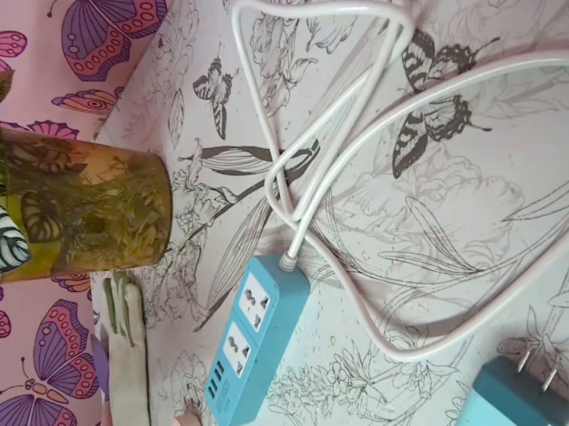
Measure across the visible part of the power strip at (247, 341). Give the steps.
Physical span ≈ 5.6 cm
Edge pixels: (224, 332), (282, 355)
Span in the image = √((282 - 224)² + (355 - 332)²) = 62 px
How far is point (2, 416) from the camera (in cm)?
69.1
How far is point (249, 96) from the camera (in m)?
0.384
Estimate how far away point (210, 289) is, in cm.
43.7
